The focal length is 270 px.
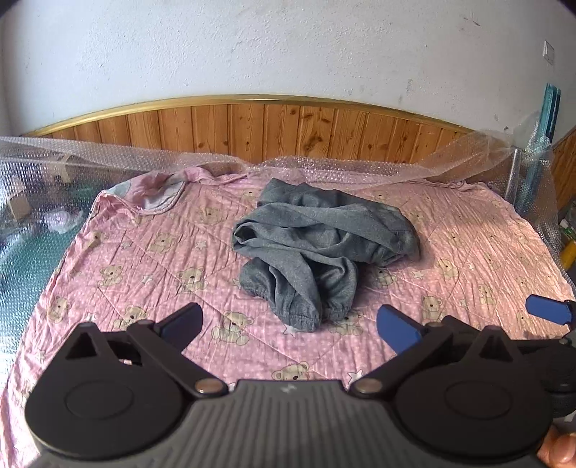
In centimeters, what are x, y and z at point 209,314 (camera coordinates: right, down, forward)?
(-12.6, 11.0, 40.1)

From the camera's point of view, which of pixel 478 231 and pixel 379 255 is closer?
pixel 379 255

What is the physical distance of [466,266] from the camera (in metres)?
0.539

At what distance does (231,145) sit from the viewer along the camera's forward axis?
26.01 inches

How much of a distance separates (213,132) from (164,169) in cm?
15.6

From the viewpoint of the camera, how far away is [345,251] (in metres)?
0.439

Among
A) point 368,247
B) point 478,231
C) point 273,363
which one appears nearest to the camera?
point 273,363

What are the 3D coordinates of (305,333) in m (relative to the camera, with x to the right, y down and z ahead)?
(0.024, 0.133, 0.390)

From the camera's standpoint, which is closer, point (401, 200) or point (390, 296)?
point (390, 296)

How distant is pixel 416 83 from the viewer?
0.586m

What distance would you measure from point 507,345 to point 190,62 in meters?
0.699

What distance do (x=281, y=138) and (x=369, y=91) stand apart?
0.272 metres

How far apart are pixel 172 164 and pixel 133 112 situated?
0.608ft

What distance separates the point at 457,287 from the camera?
0.489 metres

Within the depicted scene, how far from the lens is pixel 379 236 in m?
0.448

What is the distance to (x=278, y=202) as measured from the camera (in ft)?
1.695

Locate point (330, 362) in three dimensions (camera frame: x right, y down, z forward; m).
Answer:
(0.059, 0.170, 0.359)

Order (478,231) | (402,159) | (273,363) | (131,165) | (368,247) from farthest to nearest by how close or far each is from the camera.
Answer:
(402,159) > (478,231) > (131,165) > (368,247) > (273,363)

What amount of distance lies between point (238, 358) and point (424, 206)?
64.5 centimetres

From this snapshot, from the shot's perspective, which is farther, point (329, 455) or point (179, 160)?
point (179, 160)

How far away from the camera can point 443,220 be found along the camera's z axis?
0.666 metres

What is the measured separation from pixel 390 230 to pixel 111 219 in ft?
2.047

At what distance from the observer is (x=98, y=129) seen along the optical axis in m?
0.539
